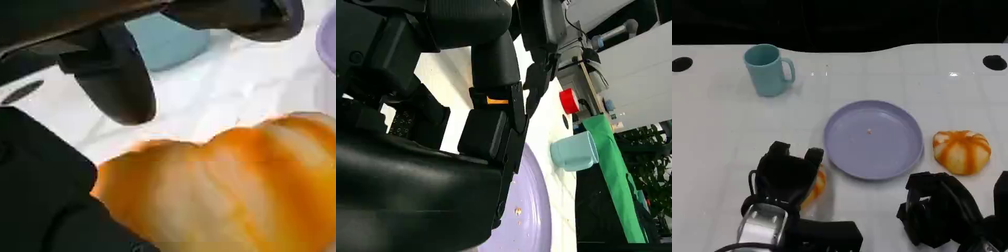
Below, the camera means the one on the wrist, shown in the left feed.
Checking: how far is the bread at (232, 215) from my camera right now (cm)? Leave out the unit. -> 13.7
Could you tell me how far apart the spot at pixel (310, 92) and the bread at (232, 215) really are (cm)? Leave out the unit. -> 14.4
which is deeper the spot at pixel (217, 121) or the spot at pixel (293, 207) -> spot at pixel (217, 121)
Length of the straight line joining the spot at pixel (293, 207) and the spot at pixel (320, 211) (cm)? Leave out the unit. -> 0.9
Which one is closer to the lens, the spot at pixel (166, 43) or the spot at pixel (316, 218), in this image? -> spot at pixel (316, 218)
How far from the camera would you say the spot at pixel (310, 92) is (cm)? Leave out the unit. -> 26.1
does the spot at pixel (320, 211) exceed 8 cm in distance from the camera
(yes/no) -> Yes.
